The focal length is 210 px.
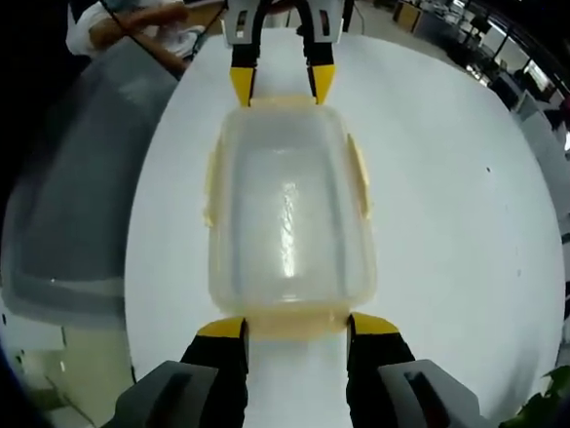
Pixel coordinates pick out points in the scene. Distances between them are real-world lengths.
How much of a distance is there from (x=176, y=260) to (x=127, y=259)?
7.8 cm

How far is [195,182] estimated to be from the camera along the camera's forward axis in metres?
0.227

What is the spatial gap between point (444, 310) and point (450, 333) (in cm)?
3.6

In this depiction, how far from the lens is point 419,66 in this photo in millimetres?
367

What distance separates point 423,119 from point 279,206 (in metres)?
0.309

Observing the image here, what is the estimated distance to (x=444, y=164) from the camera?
0.795 ft

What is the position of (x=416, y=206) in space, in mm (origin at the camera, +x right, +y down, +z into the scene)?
(161, -10, 216)

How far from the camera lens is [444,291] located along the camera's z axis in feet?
0.585

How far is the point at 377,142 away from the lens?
0.818 feet

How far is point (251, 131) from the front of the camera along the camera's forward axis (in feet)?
0.648

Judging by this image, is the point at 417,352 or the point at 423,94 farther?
the point at 423,94

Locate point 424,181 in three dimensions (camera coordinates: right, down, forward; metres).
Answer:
(0.186, -0.045, 0.229)

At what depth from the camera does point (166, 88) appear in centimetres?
29.7

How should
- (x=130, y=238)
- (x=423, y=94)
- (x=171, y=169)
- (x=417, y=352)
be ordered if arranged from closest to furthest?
(x=417, y=352) → (x=130, y=238) → (x=171, y=169) → (x=423, y=94)

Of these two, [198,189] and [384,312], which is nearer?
[384,312]

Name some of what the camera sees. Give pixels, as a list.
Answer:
- clear plastic food container (290, 213)
- grey mesh chair (68, 203)
- person (127, 13)
- potted plant (546, 408)

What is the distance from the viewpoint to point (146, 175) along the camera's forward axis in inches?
9.20

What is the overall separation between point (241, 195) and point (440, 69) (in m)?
0.723
